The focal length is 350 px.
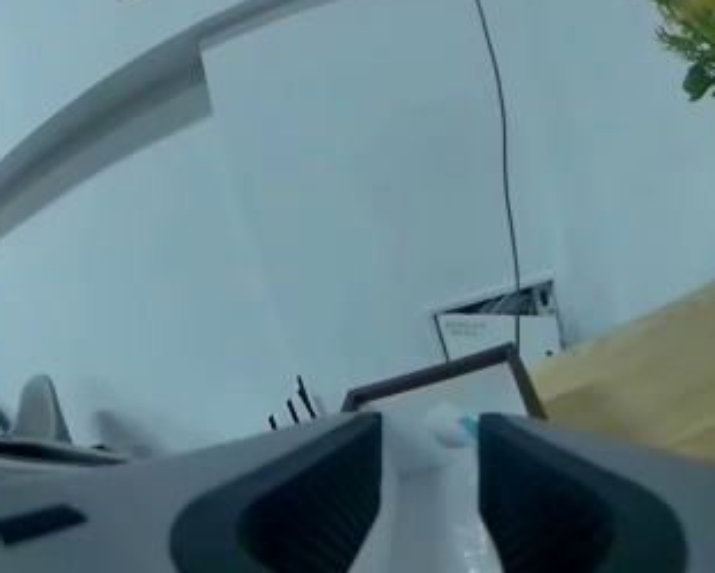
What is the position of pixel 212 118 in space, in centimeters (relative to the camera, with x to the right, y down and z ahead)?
(-39.5, -43.0, 83.8)

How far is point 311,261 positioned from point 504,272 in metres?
0.442

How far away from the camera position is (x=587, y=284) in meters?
0.677

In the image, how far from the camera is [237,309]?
965 millimetres

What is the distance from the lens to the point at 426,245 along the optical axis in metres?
0.752

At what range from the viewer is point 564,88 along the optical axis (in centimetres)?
57.2

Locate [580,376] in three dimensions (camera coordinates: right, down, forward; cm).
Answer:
(20.5, 9.0, 28.3)

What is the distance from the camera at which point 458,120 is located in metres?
0.663

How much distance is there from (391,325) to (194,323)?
0.588 meters

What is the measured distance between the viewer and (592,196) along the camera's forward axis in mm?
616

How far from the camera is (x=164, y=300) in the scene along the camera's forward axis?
1.003 metres

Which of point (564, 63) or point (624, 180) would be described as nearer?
point (624, 180)

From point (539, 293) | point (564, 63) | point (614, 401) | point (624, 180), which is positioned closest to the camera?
point (614, 401)

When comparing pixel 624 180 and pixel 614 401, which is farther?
pixel 624 180

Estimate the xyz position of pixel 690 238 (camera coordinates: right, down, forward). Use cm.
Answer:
(47.6, -5.7, 36.2)

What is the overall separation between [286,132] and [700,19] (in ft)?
2.411

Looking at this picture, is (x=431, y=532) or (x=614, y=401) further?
(x=614, y=401)

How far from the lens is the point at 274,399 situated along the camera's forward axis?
1.024 metres

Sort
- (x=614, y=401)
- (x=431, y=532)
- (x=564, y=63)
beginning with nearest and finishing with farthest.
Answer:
(x=431, y=532) < (x=614, y=401) < (x=564, y=63)

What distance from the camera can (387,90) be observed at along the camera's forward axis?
0.670 meters

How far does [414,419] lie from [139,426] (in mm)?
1308

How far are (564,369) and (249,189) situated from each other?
71.8 cm

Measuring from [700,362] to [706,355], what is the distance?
0.011 m
